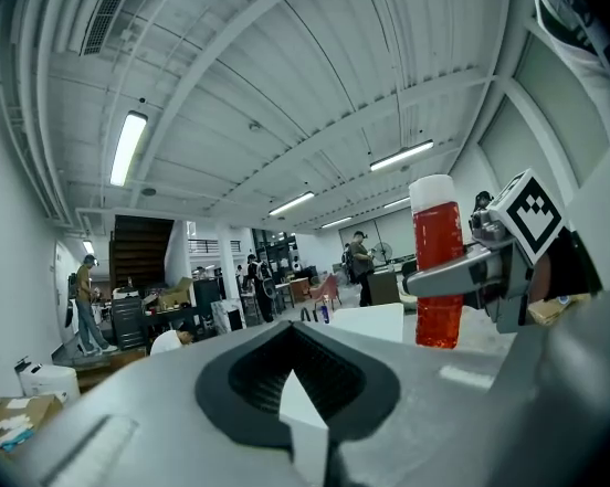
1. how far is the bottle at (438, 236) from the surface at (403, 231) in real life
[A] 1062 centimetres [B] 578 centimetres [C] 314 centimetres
B
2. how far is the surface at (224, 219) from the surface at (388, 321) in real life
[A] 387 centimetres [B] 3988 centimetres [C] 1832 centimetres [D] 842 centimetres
A
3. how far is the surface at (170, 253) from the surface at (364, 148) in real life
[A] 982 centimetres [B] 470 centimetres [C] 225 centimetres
B
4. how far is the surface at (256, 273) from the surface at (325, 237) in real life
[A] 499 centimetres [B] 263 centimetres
B
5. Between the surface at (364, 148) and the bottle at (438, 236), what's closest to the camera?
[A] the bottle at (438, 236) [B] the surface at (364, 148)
A
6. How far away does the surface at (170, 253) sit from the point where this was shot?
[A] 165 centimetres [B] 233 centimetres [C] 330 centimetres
C
